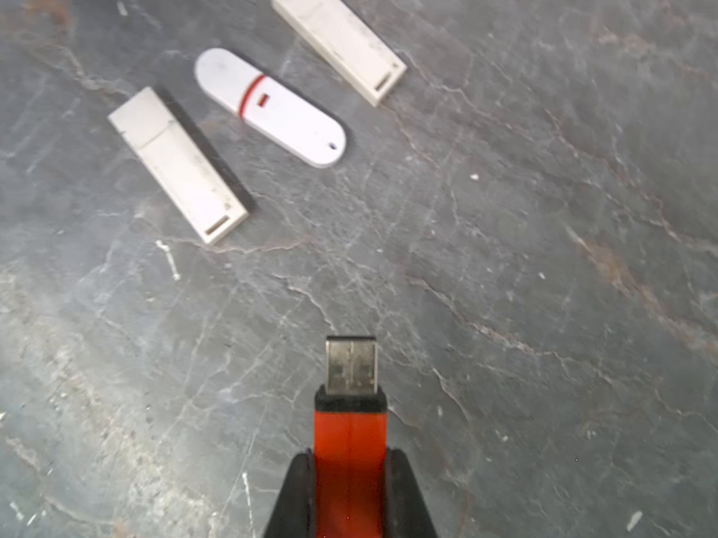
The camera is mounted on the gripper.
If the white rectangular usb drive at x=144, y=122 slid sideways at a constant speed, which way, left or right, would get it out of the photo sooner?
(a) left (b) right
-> (a)
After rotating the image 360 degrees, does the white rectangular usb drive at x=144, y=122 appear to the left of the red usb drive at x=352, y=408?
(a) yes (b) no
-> (a)
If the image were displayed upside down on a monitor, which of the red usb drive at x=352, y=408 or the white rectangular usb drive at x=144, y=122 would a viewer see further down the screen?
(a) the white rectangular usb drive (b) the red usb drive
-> (a)
